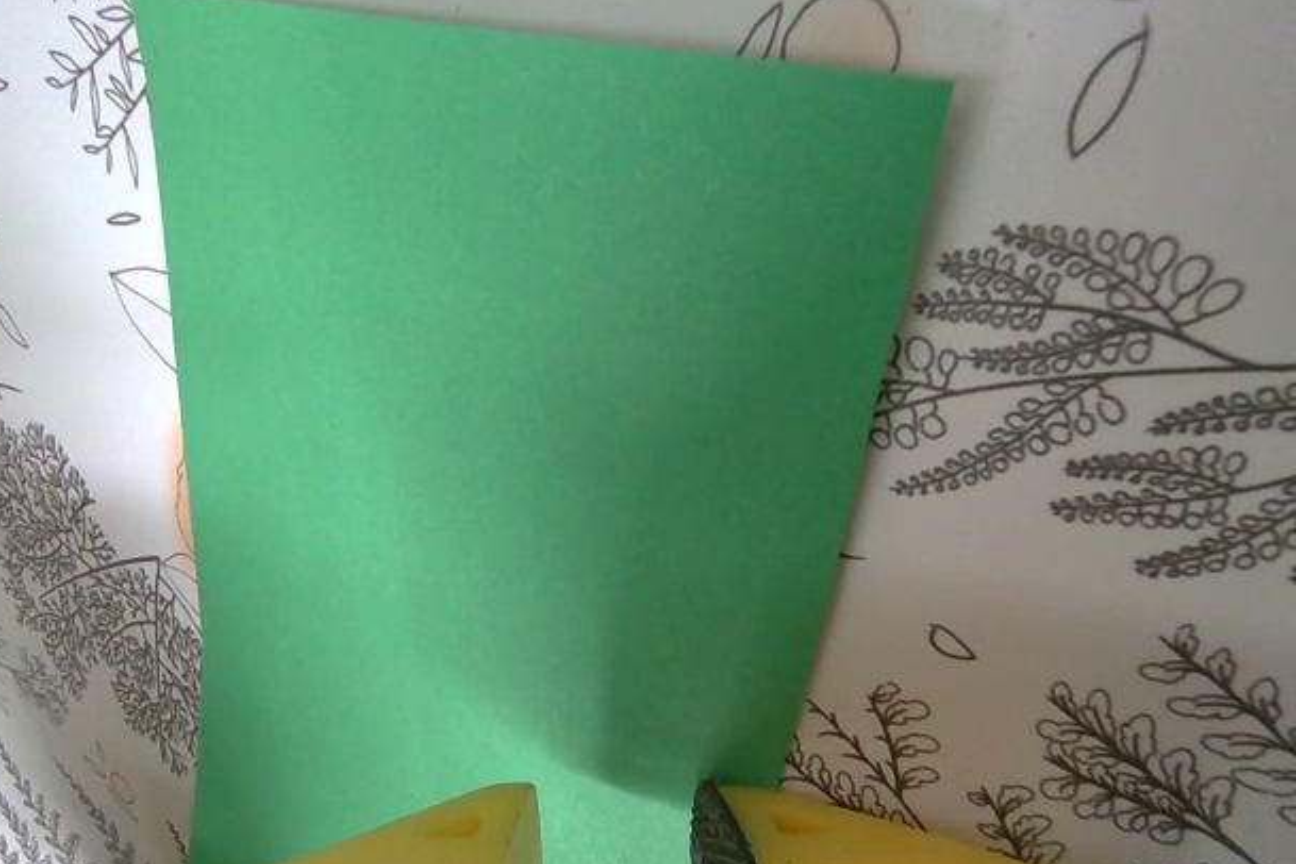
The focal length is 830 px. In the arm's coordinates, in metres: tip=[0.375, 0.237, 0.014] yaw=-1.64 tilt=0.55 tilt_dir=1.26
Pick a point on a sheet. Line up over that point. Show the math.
Sheet: pixel (533, 416)
Where the gripper would land: (643, 802)
Offset right in the image: about -0.012 m
Offset up in the image: about 0.044 m
Image right, in the arm's axes = (cos(yaw), sin(yaw)) = (cos(-1.64), sin(-1.64)) = (-0.069, -0.998)
Image up, in the arm's axes = (-sin(yaw), cos(yaw)) = (0.998, -0.069)
Move = offset right * image right + offset up * image up = -0.012 * (-0.069, -0.998) + 0.044 * (0.998, -0.069) = (0.045, 0.009) m
Target = tip + move = (0.375, 0.237) + (0.045, 0.009) = (0.420, 0.246) m
Distance to move = sqrt(0.045^2 + 0.009^2) = 0.046 m
Lined up before the move (within 0.02 m)? 0.046 >= 0.02, so no
